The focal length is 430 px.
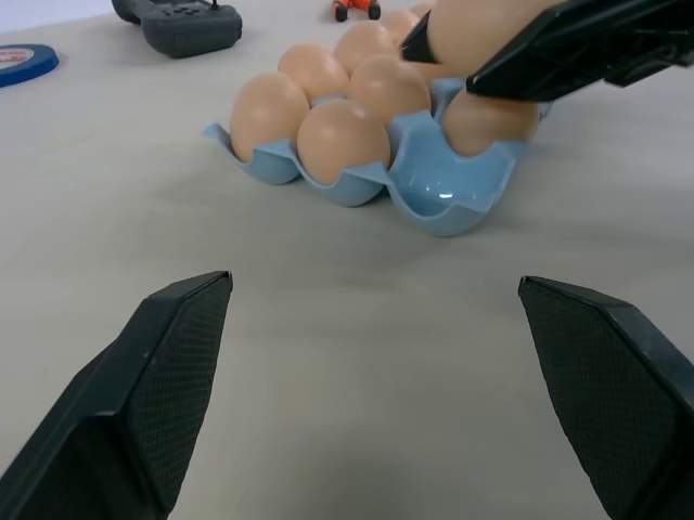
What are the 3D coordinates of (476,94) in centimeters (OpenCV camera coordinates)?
(5.1, -6.6, 16.6)

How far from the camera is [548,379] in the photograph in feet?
0.298

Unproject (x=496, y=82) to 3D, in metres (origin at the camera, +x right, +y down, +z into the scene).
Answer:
(0.056, -0.067, 0.158)

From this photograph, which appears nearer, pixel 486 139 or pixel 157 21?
pixel 486 139

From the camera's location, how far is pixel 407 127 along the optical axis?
191mm

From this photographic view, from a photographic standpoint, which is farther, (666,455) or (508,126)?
(508,126)

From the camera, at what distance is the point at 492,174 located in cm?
18.3

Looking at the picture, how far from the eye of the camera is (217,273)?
0.098 m

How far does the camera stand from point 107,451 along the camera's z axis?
0.057 meters

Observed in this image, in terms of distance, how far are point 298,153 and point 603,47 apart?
0.126m

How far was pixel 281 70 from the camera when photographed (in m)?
0.226

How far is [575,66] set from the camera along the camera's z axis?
0.147 metres

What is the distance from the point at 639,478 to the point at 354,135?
0.509 feet

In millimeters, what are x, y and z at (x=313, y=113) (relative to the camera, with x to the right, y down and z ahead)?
(-14, -68, 193)

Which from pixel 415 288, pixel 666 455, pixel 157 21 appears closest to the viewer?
pixel 666 455

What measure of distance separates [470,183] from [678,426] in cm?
14.2

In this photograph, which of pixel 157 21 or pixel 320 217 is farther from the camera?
pixel 157 21

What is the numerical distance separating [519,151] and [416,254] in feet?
0.210

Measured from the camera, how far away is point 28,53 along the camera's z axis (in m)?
0.424

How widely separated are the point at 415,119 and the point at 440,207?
0.138 ft

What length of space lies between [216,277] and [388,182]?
0.349 ft

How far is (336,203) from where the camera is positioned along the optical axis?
8.77 inches

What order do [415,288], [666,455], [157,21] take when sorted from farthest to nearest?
[157,21], [415,288], [666,455]
